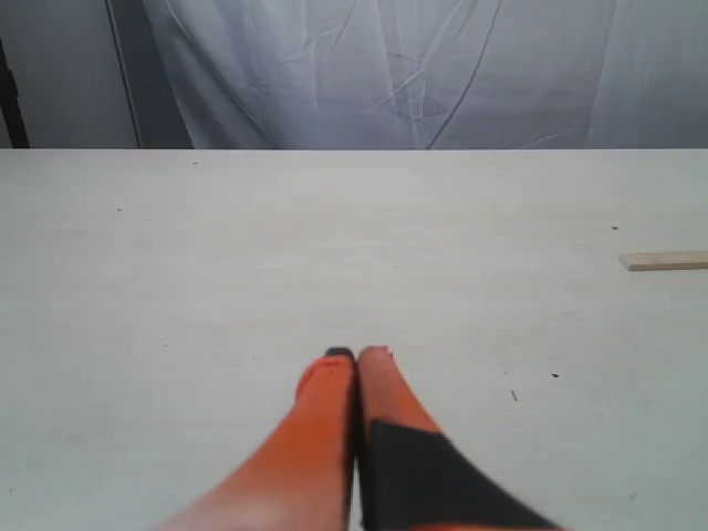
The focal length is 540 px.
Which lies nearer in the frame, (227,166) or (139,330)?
(139,330)

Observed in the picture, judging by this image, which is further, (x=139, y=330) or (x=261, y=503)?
(x=139, y=330)

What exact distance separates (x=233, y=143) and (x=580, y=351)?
738 millimetres

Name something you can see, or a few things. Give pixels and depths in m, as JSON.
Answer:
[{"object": "wooden stick", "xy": [664, 262], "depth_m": 0.469}]

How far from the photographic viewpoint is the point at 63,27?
0.916m

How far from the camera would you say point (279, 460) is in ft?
0.242

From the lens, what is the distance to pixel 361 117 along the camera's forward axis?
84.4 cm

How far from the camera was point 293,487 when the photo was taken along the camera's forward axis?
0.221 feet

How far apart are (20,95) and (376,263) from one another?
2.373 ft

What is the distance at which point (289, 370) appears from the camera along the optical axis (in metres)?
0.375

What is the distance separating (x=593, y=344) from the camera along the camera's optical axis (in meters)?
0.395

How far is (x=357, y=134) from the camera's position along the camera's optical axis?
861 millimetres

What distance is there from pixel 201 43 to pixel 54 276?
502 millimetres

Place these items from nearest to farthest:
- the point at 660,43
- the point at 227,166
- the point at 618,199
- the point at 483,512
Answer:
1. the point at 483,512
2. the point at 618,199
3. the point at 227,166
4. the point at 660,43

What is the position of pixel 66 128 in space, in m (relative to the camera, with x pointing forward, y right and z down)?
(0.976, -0.506, -0.198)

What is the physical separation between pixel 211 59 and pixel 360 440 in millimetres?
850

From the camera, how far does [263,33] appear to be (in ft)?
2.603

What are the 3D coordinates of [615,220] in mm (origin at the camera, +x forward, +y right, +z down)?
(545, 261, -20)
